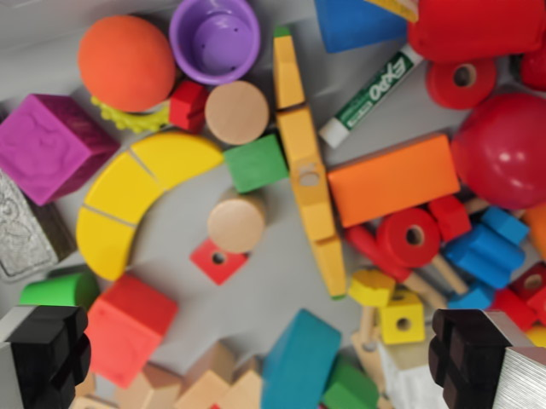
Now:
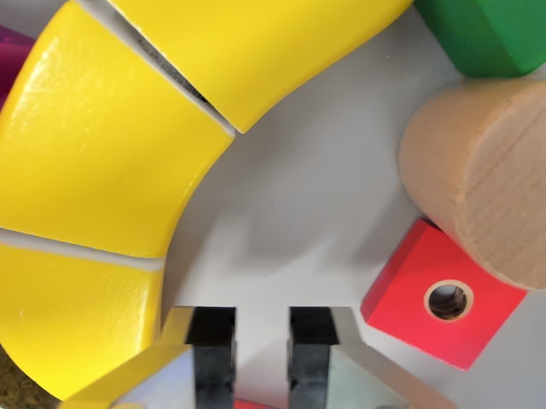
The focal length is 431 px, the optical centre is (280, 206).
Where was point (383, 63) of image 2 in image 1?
[218, 173]
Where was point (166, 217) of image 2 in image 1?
[130, 199]
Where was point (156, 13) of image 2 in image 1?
[146, 148]
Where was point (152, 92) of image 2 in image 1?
[138, 165]
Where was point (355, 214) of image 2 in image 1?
[197, 219]
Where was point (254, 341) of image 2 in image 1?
[147, 255]
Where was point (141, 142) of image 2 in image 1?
[130, 177]
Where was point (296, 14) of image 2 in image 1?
[183, 158]
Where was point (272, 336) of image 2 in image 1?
[154, 255]
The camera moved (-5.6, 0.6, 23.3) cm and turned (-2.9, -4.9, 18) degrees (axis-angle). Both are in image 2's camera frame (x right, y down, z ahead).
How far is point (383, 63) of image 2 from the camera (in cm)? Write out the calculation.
Match in image 1: (218, 173)
Lens distortion: small
Corrected for the turn = (218, 173) rotated by (2.9, 4.9, -18) degrees = (244, 167)
Shift in x = 244 − 383 = -139 px
Pixels from centre = 244 − 280 = -36 px
Depth = (focal length × move right − pixels from centre × move ahead) / shift = (431 × (-5.6) − (-36) × 23.3) / (-139) = (-2413.6 − (-838.8)) / (-139) = -1574.8 / (-139) = 11.3 cm
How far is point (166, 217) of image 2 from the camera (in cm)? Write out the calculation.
Match in image 1: (130, 199)
Lens distortion: small
Corrected for the turn = (130, 199) rotated by (2.9, 4.9, -18) degrees = (171, 218)
Shift in x = 171 − 166 = 5 px, too small to triangulate
Depth ≈ 10.1 cm
